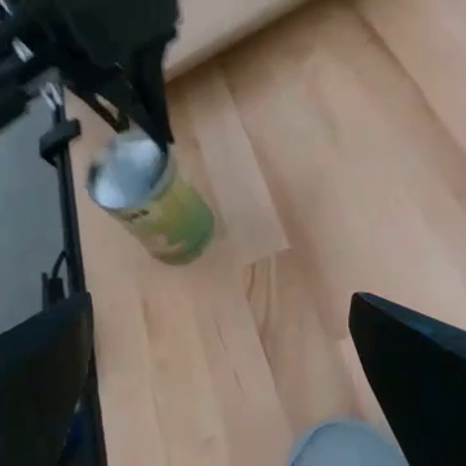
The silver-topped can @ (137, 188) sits 19.8 cm from the gripper's fingertips.
